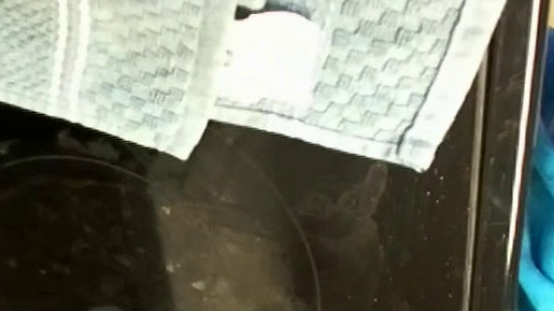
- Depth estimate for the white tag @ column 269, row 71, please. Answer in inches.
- 11.8 in
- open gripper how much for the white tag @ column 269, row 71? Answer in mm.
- 35 mm
